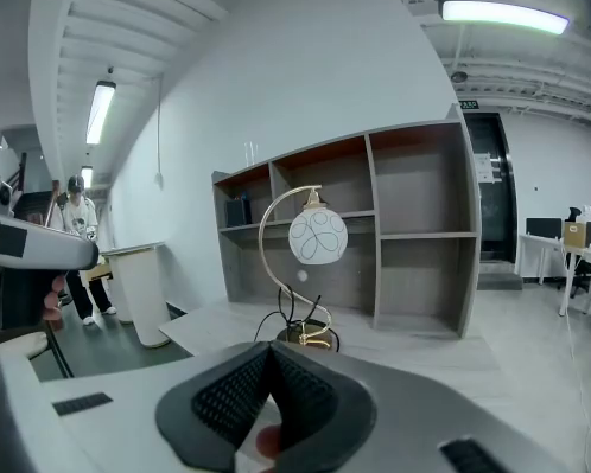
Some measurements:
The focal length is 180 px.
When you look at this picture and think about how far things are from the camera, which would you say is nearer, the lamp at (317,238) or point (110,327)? lamp at (317,238)
